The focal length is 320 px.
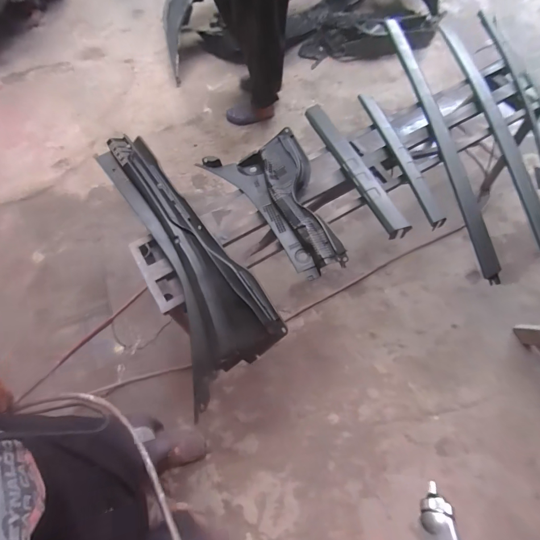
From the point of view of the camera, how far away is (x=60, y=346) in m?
1.290

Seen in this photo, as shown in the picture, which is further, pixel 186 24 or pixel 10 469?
pixel 186 24

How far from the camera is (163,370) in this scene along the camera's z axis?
1.329 m

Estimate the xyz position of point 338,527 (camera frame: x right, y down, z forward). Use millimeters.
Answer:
(235, 885, 1100)

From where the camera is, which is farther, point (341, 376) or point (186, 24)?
point (186, 24)

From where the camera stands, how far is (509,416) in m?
1.264

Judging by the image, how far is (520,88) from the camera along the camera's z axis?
1249mm

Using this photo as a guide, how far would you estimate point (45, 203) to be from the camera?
5.149ft

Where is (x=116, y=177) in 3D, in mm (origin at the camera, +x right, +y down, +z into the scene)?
(-501, -302, 1048)

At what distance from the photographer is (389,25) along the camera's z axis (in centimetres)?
136.8

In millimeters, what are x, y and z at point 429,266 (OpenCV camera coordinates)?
(735, -17, 1476)

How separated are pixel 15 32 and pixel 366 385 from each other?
240.9 centimetres

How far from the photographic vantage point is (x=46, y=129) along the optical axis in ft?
5.252

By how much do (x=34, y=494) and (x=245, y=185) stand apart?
3.169 ft

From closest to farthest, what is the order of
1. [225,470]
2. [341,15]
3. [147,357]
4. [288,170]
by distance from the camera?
[288,170], [225,470], [147,357], [341,15]

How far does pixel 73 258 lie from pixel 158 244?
0.778 metres

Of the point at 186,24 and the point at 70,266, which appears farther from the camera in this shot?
the point at 186,24

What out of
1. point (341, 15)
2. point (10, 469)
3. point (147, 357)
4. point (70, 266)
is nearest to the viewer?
point (10, 469)

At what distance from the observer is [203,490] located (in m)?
1.185

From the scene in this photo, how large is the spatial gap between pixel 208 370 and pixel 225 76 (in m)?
1.616

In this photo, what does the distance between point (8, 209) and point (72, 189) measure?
30.0cm

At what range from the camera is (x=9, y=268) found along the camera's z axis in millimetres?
1436

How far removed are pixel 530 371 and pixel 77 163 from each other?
2.258 meters
